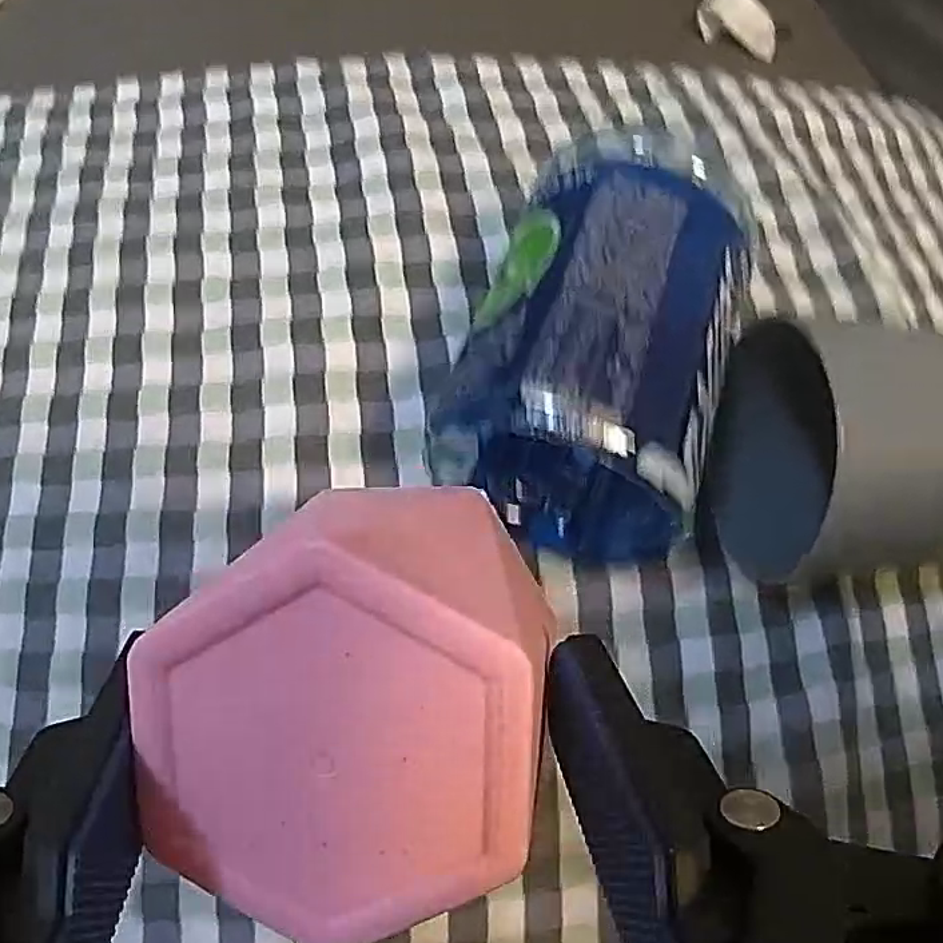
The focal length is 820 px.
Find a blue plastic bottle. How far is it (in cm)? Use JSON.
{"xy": [575, 405], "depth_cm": 16.6}
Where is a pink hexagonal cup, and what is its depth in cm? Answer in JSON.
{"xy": [337, 707], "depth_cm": 8.9}
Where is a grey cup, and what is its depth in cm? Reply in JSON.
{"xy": [863, 448], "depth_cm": 16.2}
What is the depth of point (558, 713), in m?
0.102
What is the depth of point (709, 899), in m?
0.064
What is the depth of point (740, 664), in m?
0.204
